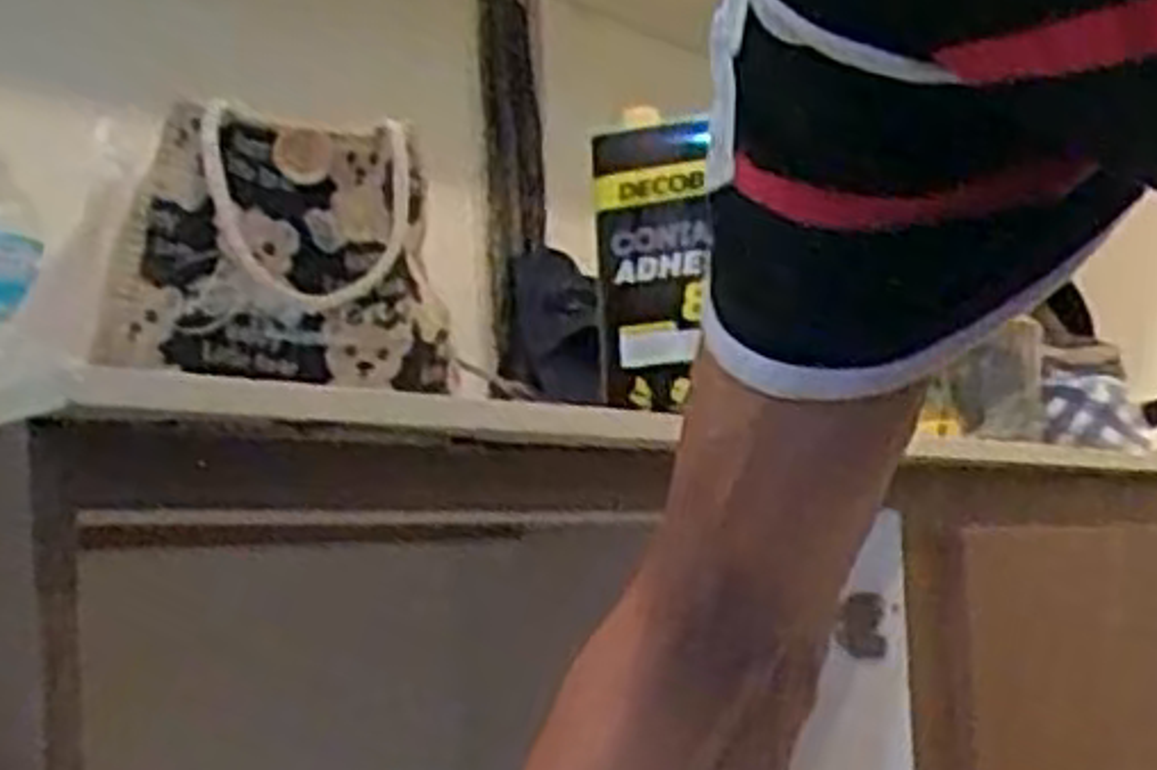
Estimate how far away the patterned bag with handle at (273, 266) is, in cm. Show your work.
Edges: (91, 353), (453, 353)
Actual size ≈ 20.0 cm
Size in pixels = 453 - 91 = 362 px
Focal length ≈ 1330 px
Depth = focal length · actual size / size in pixels = 1330 · 20.0 / 362 = 73.5 cm
